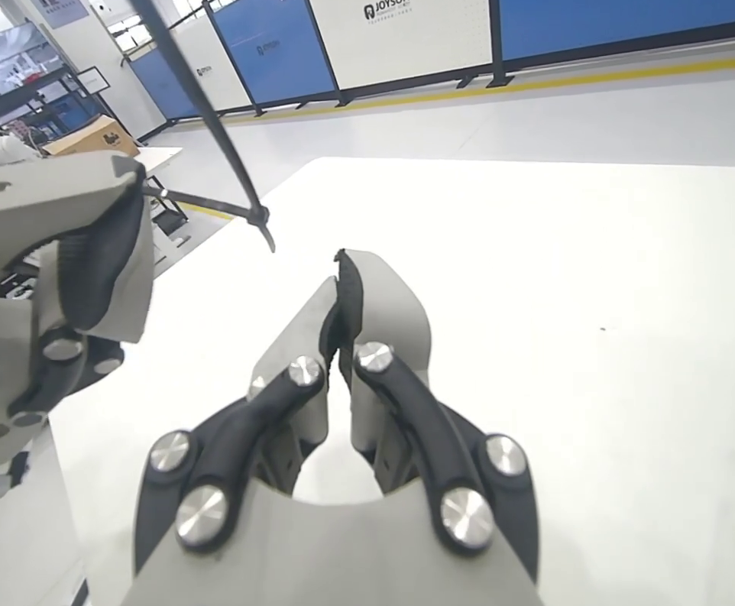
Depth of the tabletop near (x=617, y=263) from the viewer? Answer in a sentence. The tabletop near (x=617, y=263) appears at a camera distance of 11.7 inches.
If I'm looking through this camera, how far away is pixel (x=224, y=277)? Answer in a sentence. The z-distance from the camera to pixel (x=224, y=277) is 18.7 inches.
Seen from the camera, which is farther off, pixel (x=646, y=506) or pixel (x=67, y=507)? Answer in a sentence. Given pixel (x=646, y=506) and pixel (x=67, y=507), the farther one from the lens is pixel (x=67, y=507).
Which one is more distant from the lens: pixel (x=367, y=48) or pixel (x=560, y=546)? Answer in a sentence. Seen from the camera, of pixel (x=367, y=48) and pixel (x=560, y=546) the further one is pixel (x=367, y=48).
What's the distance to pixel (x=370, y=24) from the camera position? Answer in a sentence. In camera coordinates, pixel (x=370, y=24) has a depth of 88.7 inches.
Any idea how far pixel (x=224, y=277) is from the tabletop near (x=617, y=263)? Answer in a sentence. The 3D distance between pixel (x=224, y=277) and the tabletop near (x=617, y=263) comes to 17.5 inches.
